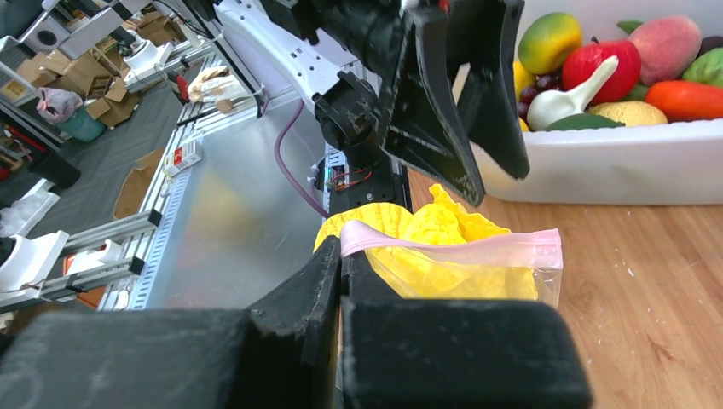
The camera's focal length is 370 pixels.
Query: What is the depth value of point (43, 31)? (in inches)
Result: 23.0
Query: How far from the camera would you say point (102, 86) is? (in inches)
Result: 136.0
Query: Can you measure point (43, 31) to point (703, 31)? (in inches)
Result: 36.6
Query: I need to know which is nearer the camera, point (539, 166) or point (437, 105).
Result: point (437, 105)
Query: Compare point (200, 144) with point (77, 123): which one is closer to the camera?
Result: point (200, 144)
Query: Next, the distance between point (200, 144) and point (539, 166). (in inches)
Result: 29.8
